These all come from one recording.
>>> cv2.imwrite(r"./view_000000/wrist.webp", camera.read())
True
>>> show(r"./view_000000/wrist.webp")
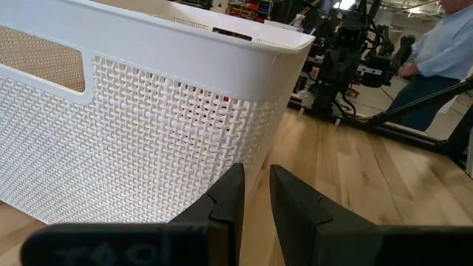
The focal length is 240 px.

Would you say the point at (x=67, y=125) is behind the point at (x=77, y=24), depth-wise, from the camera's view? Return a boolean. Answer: True
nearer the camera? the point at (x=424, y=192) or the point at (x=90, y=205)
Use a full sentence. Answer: Depth-wise, of the point at (x=424, y=192) and the point at (x=90, y=205), the nearer is the point at (x=90, y=205).
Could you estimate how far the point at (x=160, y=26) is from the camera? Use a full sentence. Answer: The depth at the point at (x=160, y=26) is 10.3 cm.
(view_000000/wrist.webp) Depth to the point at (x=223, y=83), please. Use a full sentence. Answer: The z-distance from the camera to the point at (x=223, y=83) is 11.2 cm.
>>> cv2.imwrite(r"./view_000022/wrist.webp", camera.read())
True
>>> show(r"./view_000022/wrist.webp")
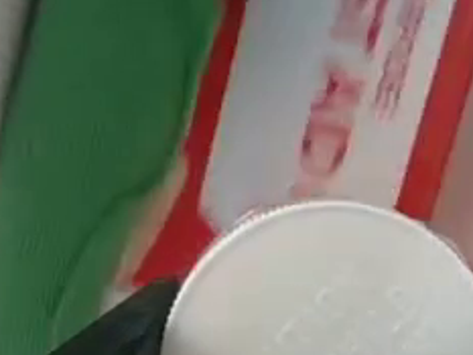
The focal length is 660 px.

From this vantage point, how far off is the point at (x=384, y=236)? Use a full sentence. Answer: In this image, the depth of the point at (x=384, y=236) is roughly 8.5 cm.
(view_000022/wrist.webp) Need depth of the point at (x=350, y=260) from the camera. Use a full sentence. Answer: In camera coordinates, the point at (x=350, y=260) has a depth of 8.5 cm.
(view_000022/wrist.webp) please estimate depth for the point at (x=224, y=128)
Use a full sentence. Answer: The point at (x=224, y=128) lies at roughly 15.8 cm from the camera.
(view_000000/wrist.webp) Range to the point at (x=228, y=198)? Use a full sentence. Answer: The point at (x=228, y=198) has a depth from the camera of 7.2 cm.
